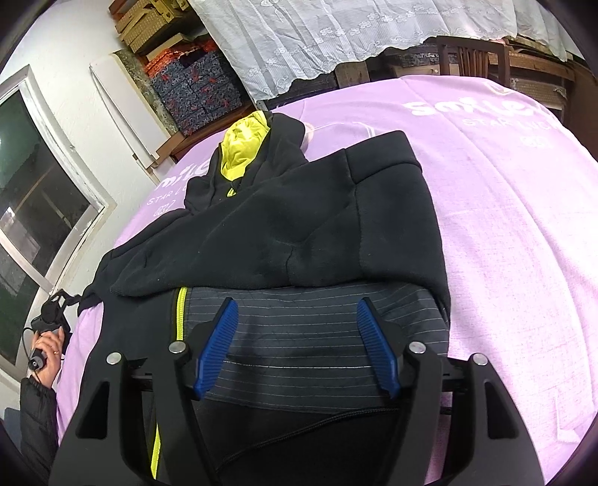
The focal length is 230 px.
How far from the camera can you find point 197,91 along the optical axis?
1056mm

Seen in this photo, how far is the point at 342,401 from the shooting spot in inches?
3.46

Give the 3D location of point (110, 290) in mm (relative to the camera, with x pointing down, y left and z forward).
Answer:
(64, 260, 234)

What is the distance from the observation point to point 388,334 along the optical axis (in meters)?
0.081

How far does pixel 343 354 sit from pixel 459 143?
24.7 cm

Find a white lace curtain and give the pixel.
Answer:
[336,37]

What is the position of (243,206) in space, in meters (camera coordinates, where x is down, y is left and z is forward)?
(-0.033, 0.048, 0.196)

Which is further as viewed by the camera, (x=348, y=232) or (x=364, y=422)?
(x=348, y=232)

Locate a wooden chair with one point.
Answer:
(467, 56)

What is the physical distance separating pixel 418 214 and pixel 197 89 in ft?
4.781

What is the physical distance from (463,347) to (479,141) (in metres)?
0.231

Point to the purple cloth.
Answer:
(505, 224)

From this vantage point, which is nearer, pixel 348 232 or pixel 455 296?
pixel 455 296

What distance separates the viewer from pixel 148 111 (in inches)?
40.99

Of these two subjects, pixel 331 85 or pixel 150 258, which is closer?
pixel 150 258

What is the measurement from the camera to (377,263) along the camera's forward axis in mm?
125

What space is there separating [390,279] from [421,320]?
2.9 centimetres

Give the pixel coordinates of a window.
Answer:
(30,194)

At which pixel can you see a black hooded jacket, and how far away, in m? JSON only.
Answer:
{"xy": [299, 224], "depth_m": 0.168}

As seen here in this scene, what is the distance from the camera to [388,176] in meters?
0.157

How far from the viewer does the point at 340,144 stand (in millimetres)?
265

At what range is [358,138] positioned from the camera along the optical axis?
0.261 metres
